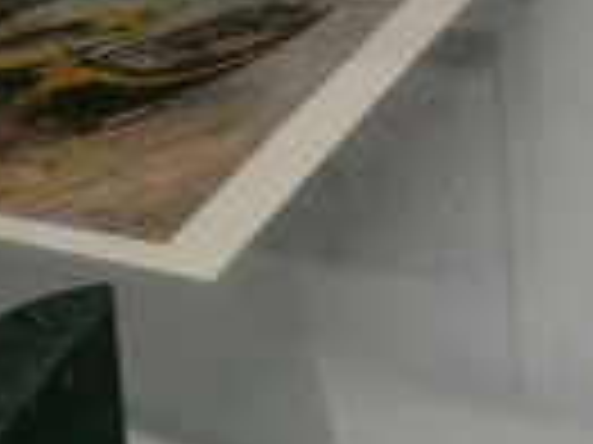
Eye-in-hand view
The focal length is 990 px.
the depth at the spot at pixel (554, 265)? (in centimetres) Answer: 17.4 centimetres
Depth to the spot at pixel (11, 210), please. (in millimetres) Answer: 169 millimetres
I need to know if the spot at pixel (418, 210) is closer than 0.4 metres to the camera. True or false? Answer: true
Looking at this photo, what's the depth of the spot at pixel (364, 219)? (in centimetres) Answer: 20.3 centimetres
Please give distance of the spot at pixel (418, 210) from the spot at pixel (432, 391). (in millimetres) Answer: 43 millimetres
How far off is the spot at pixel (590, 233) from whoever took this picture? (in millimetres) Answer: 175 millimetres
